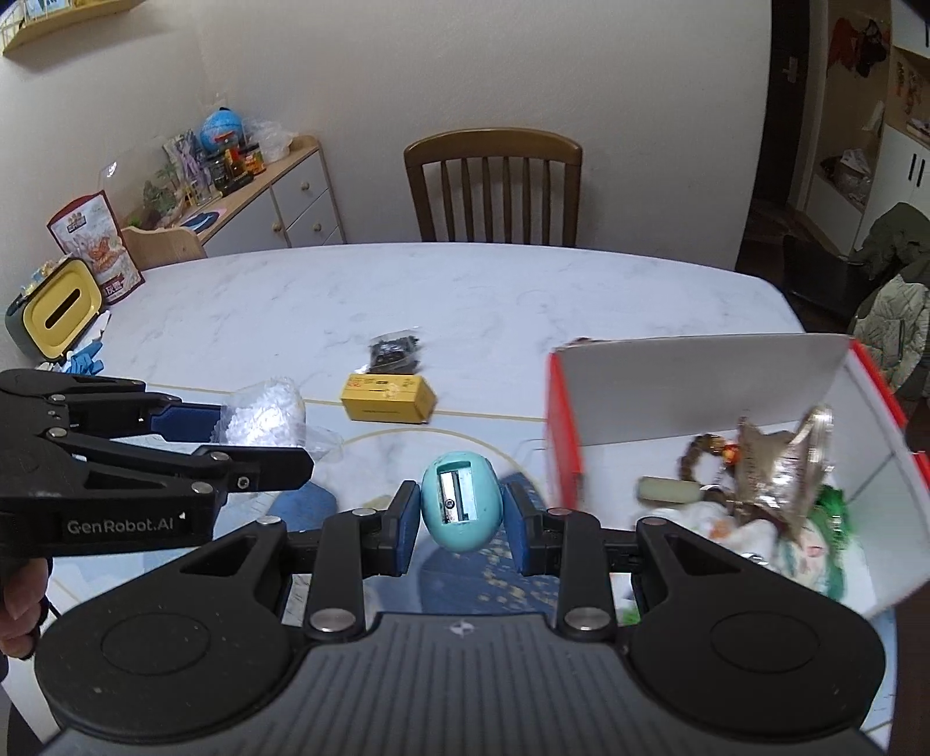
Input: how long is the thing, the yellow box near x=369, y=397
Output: approx. 84 mm
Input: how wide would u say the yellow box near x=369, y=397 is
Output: approx. 41 mm
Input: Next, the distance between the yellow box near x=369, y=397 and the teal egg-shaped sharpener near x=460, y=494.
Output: approx. 246 mm
